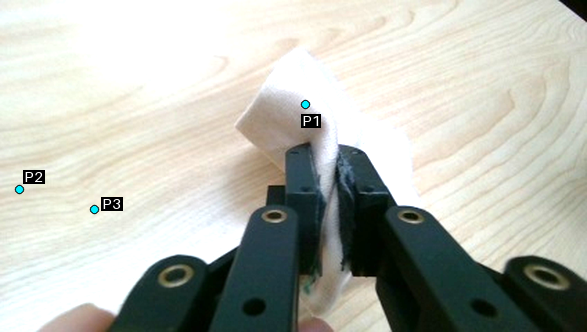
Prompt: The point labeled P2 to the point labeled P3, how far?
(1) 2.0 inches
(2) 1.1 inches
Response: 2

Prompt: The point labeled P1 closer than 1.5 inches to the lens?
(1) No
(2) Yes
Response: 1

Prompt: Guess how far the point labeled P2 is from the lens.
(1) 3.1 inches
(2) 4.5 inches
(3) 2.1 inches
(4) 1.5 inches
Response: 2

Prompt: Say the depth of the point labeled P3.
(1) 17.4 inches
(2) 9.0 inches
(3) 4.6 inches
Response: 3

